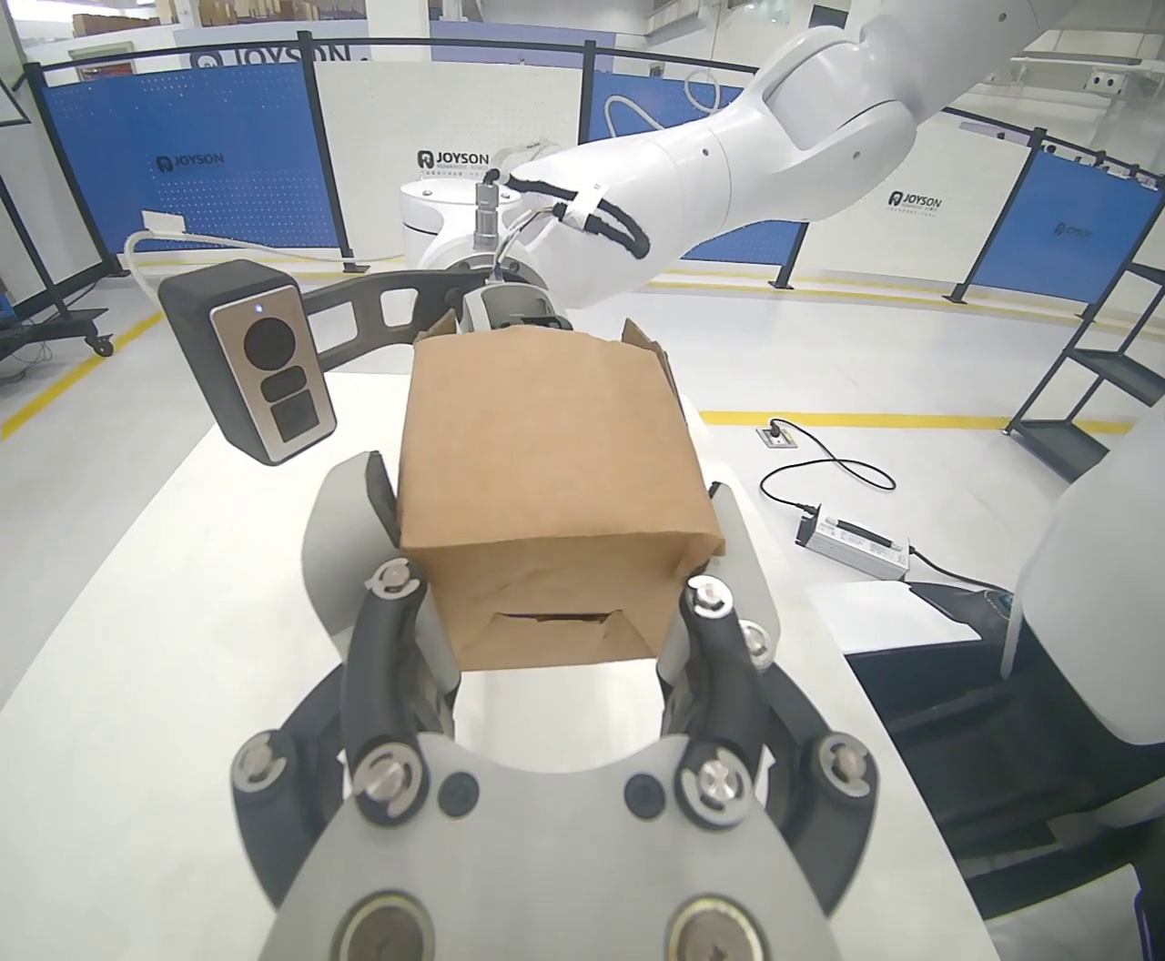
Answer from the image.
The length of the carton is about 106 millimetres.
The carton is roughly 75 millimetres across.
